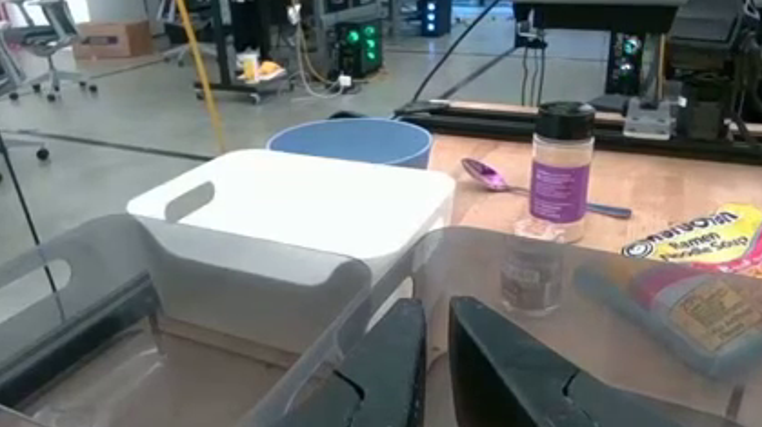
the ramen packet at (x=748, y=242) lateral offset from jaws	right by 23 cm
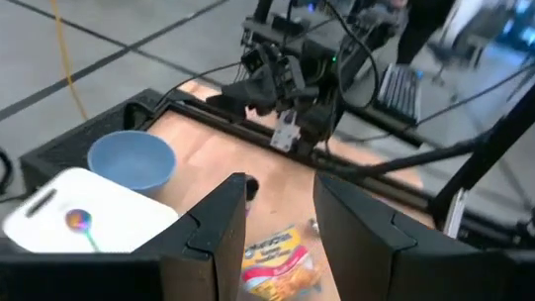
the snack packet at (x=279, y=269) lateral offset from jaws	right by 4 cm
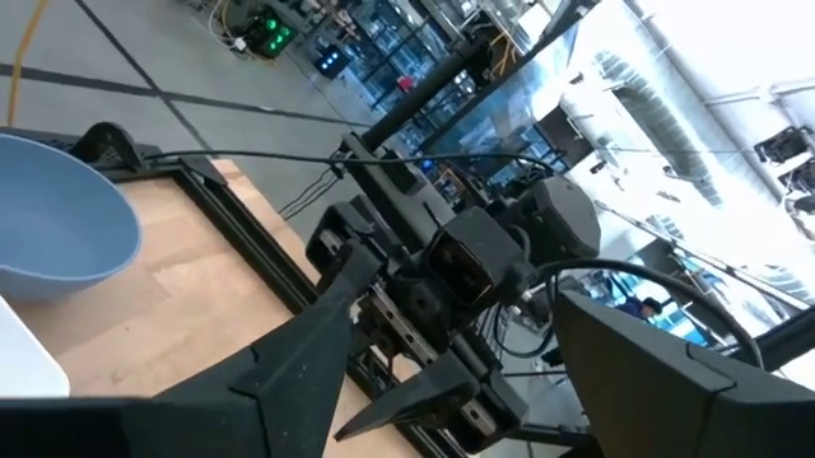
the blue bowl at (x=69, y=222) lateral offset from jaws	left by 33 cm
